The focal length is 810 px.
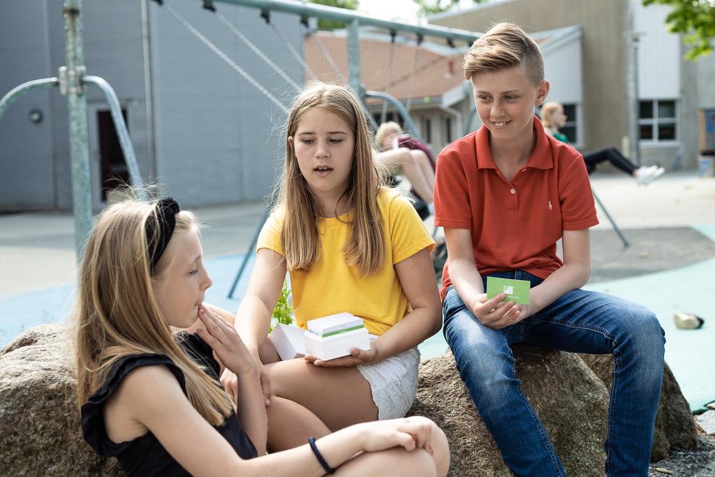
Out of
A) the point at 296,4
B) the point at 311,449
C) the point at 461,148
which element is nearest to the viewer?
the point at 311,449

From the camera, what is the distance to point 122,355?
1.78m

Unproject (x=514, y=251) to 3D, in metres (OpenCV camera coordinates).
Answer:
(0.55, 0.05, 2.84)

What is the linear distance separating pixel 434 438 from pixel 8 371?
3.90 ft

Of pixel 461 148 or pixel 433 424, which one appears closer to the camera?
pixel 433 424

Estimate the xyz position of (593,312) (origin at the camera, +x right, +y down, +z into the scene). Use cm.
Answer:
(75, 24, 258)

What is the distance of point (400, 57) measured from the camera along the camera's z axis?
85.8ft

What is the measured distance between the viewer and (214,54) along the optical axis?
17.3m

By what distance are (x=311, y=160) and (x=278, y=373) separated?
2.30ft

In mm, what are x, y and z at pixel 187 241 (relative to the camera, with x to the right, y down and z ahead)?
(-406, 8, 1931)

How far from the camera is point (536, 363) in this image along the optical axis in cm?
280

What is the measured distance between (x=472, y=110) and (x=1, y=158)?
1261 centimetres

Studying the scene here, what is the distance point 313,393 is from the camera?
2.39 m

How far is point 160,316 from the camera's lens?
185cm

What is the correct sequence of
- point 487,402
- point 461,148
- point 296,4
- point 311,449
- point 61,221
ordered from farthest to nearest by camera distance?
1. point 61,221
2. point 296,4
3. point 461,148
4. point 487,402
5. point 311,449

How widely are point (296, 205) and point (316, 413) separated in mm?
713

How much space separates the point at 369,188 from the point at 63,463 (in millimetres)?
1251

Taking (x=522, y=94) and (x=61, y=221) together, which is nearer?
(x=522, y=94)

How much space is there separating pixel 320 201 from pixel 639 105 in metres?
26.3

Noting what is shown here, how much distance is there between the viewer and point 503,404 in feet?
7.68

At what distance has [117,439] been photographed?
1799mm

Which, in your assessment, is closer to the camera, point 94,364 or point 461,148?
point 94,364

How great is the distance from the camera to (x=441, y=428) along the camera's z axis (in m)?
2.69
